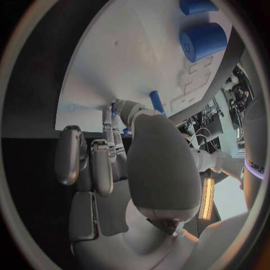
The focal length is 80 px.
depth of the small blue peg at pixel (157, 101) ... 0.121 m
the surface at (154, 76) depth (from camera) ... 0.106 m
the surface at (138, 58) camera range ... 0.074 m
the surface at (97, 117) → the small blue peg at pixel (157, 101) length ... 0.128 m
